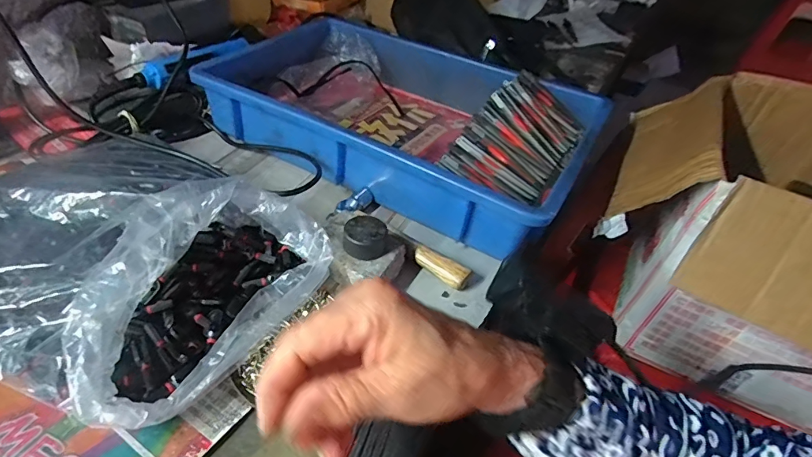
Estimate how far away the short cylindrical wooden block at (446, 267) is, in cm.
41.6
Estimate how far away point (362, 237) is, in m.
0.38
